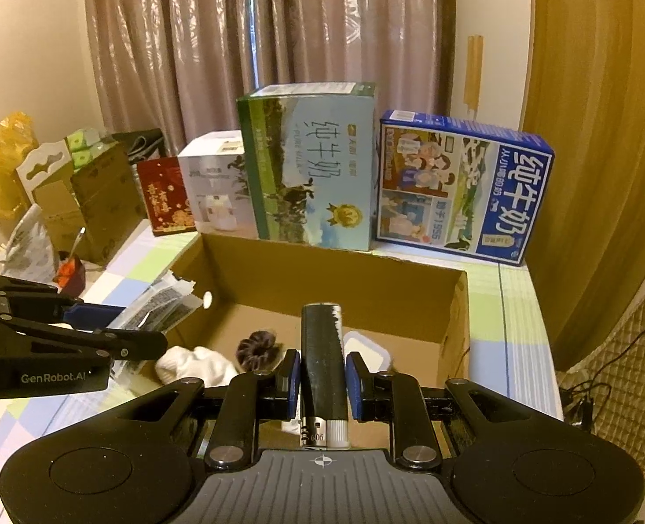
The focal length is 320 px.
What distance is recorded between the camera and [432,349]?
414mm

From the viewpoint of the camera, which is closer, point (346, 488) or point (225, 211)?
point (346, 488)

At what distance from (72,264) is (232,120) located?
94.4cm

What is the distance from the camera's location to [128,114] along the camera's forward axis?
1535mm

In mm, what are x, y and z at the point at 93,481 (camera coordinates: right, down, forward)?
(-41, 38, 38)

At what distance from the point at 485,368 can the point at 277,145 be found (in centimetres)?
44.1

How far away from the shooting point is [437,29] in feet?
3.272

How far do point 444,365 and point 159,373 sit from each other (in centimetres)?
33.2

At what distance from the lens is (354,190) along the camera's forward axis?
513 millimetres

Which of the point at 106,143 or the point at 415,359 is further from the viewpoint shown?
the point at 106,143

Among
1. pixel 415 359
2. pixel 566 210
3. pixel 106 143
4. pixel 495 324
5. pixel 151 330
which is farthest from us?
pixel 106 143

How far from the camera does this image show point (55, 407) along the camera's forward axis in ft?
1.093

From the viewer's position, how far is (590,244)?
0.567 meters

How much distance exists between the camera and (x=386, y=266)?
1.199 feet

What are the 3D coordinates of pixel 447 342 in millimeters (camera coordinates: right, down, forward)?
(147, 94, 361)

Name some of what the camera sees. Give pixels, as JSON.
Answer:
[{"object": "golden drape", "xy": [596, 130]}]

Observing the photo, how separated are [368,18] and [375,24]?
0.042m

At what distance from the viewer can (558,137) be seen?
464 mm
